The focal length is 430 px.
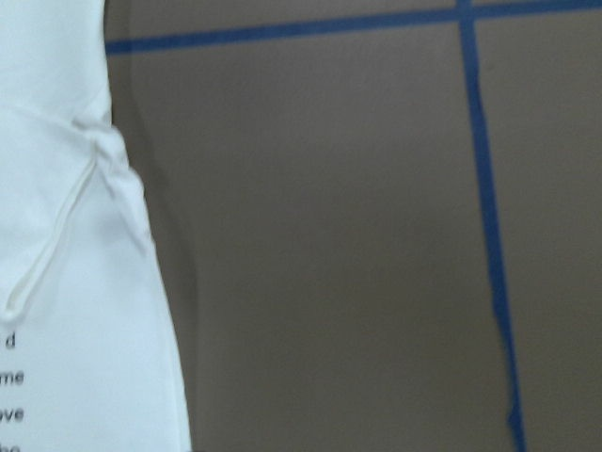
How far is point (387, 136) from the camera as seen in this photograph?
0.266m

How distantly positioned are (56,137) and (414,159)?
220 millimetres

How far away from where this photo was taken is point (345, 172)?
0.266 meters

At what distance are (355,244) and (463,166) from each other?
8.1cm

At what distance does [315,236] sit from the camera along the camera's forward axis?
0.866 ft

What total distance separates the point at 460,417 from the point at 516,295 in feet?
0.258

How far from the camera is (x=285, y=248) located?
10.39 inches

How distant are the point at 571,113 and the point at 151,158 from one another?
25.8 cm

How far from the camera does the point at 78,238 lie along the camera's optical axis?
10.41 inches

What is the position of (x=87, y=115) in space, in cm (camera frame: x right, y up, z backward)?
(-13.3, 6.7, -26.8)

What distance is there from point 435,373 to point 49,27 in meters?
0.320

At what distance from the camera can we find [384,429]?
254mm

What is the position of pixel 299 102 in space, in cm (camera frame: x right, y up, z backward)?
(-0.2, 7.6, -27.0)

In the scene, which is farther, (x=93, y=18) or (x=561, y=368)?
(x=93, y=18)

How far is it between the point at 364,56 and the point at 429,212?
4.10 inches

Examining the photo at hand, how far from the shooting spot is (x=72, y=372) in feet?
0.854

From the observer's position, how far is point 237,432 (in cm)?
25.5

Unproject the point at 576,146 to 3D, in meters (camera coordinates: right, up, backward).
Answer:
(0.165, 0.047, -0.261)

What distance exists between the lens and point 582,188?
260 mm
